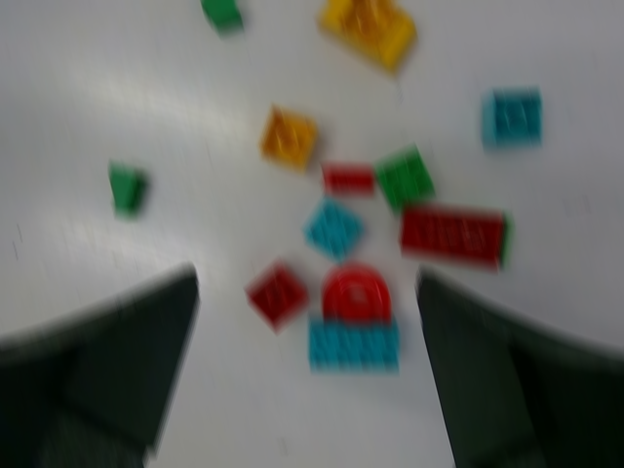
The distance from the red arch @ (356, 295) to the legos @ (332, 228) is 2 in.
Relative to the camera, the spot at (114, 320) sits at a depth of 4 in.
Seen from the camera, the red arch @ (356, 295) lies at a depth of 11 in.
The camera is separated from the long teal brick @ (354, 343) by 11 in.
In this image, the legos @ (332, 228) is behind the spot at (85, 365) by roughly 7 in.
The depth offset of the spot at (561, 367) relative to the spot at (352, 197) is -9 in.
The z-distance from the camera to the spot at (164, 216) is 11 in.
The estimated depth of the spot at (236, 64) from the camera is 11 in.
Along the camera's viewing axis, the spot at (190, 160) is 11 in out.
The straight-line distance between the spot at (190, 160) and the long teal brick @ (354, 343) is 7 in.
